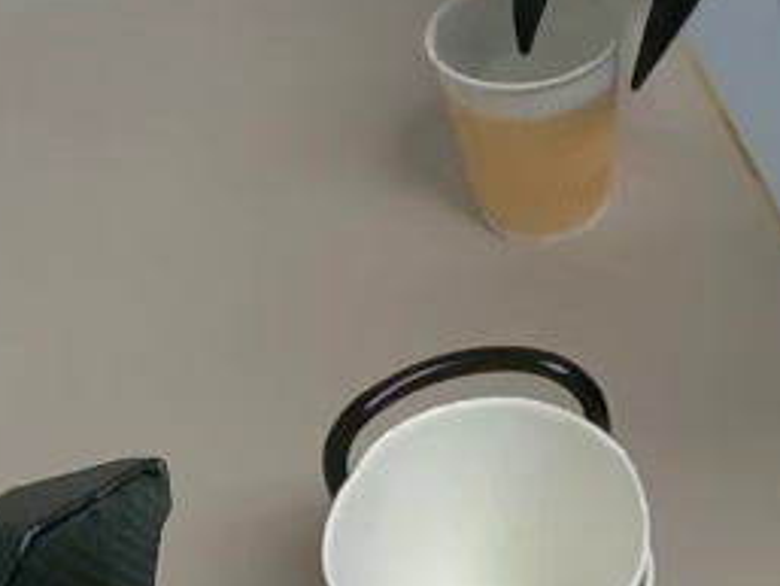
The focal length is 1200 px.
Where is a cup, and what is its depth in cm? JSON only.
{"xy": [535, 119], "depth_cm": 42.1}
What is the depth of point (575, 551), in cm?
30.3
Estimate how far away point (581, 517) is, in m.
0.293
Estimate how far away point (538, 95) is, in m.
0.411
